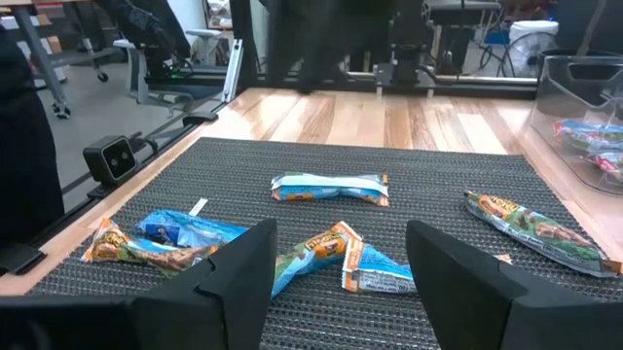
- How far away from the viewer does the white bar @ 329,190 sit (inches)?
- Approximately 13.7 inches.
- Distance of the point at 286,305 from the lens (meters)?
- Approximately 0.238 meters.
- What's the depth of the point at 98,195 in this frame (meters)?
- Approximately 0.372 meters.
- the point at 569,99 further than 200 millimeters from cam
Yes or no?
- Yes.
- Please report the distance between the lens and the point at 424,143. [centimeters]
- Approximately 48.4 centimeters.
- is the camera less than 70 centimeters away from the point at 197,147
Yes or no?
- Yes.
